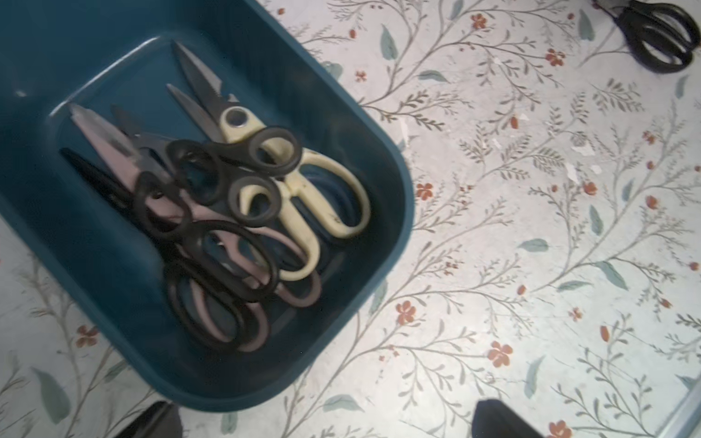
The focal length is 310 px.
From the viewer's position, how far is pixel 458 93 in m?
0.277

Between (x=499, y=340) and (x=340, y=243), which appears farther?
(x=499, y=340)

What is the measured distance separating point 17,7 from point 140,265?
14.8 cm

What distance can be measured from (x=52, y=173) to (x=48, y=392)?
129 millimetres

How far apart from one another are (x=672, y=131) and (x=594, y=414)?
245mm

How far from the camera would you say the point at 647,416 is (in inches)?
9.40

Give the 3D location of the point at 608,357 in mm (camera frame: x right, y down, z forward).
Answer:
(191, 98, 245)

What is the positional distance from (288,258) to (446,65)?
0.207m

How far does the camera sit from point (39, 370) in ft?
0.549

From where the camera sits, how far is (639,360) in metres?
0.249

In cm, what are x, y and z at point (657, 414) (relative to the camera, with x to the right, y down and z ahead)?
(22.4, 13.5, 24.1)

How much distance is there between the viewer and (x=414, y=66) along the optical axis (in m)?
0.275

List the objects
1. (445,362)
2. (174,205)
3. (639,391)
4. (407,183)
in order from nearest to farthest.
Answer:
(407,183)
(174,205)
(445,362)
(639,391)

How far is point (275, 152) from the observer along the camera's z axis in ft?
0.695

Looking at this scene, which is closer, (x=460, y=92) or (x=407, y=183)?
(x=407, y=183)

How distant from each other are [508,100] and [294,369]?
269mm

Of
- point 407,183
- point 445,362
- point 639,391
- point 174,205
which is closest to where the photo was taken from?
point 407,183

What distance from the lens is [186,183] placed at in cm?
18.4

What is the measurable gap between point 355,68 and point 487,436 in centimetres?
24.8

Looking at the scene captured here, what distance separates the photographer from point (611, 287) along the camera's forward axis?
0.260 meters

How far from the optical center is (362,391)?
0.668 feet

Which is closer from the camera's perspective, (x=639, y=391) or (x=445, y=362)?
(x=445, y=362)

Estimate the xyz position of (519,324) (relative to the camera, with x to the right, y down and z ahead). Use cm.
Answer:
(12.3, 7.3, 23.7)
